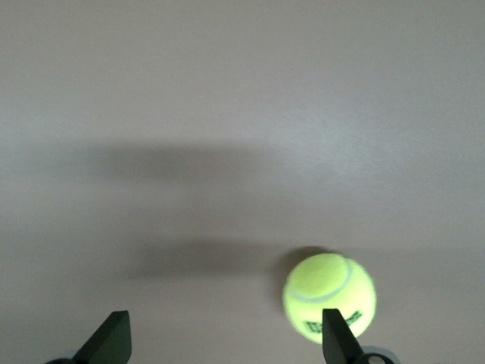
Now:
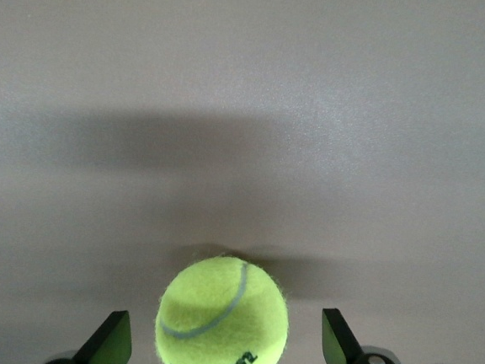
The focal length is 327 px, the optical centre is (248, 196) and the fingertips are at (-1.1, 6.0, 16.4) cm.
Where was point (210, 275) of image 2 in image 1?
[325, 264]
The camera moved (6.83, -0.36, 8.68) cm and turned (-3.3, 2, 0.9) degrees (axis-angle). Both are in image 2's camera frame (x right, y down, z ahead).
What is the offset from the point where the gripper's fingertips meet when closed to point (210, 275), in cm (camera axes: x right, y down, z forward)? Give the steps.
In image 1: (325, 264)
Lens distortion: small
Without the rotation = (325, 264) rotated by (3.3, -2, -0.9) degrees = (313, 243)
Disparity in x = 313 - 210 = 103 px
Pixels from centre = 313 - 248 = 65 px
Depth = (focal length * move right - pixels from centre * move ahead) / disparity = (327 * 6.83 - 65 * 8.68) / 103 = (2233.41 - 564.2) / 103 = 1669.21 / 103 = 16.2 cm
Right of the camera = (x - centre x) * depth / focal length = (210 - 248) * 16.2 / 327 = -1.9 cm
Down from the camera = (y - centre y) * depth / focal length = (275 - 196) * 16.2 / 327 = 3.9 cm
Offset = (right, down, depth) - fingertips = (-1.9, 3.9, 16.2) - (-1.1, 6.0, 16.4) = (-0.8, -2.1, -0.2) cm
If I closed now, would that point be between the fingertips? no
